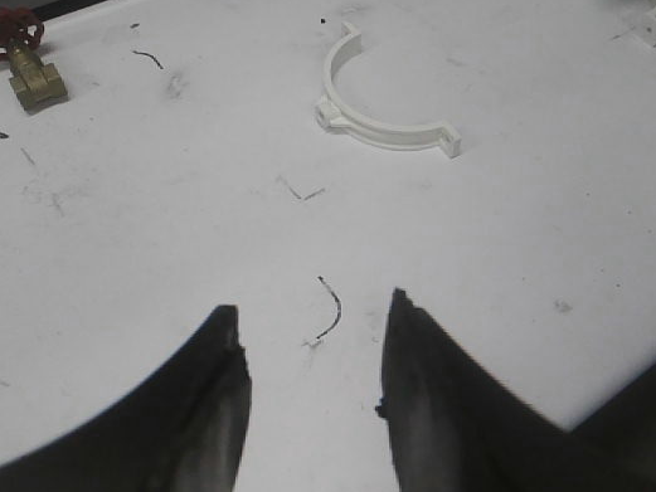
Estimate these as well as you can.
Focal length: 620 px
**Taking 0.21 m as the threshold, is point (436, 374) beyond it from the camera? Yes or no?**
No

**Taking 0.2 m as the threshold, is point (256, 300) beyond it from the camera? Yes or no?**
Yes

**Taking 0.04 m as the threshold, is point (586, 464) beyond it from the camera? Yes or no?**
Yes

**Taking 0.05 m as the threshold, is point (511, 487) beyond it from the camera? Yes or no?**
Yes

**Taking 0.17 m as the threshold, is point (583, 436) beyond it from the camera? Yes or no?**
Yes

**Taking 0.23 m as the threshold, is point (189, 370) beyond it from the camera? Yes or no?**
No

